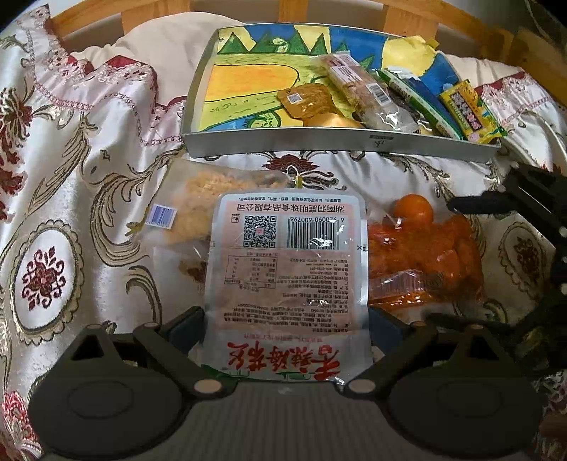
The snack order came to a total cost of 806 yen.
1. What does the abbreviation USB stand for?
Universal Serial Bus
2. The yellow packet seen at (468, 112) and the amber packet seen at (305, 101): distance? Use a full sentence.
The actual distance between the yellow packet seen at (468, 112) and the amber packet seen at (305, 101) is close to 8.2in.
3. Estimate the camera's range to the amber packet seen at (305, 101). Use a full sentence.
The amber packet seen at (305, 101) has a depth from the camera of 9.9in.
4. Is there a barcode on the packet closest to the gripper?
Yes, that packet has a barcode on it.
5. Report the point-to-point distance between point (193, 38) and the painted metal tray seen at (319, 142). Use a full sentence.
The estimated distance from the painted metal tray seen at (319, 142) to point (193, 38) is 10.5in.
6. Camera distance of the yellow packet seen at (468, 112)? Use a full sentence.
The yellow packet seen at (468, 112) appears at a camera distance of 9.3in.
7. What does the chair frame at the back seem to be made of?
Wood
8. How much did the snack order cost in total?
The snack order cost 806 yen in total.
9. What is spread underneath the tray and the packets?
A patterned tablecloth
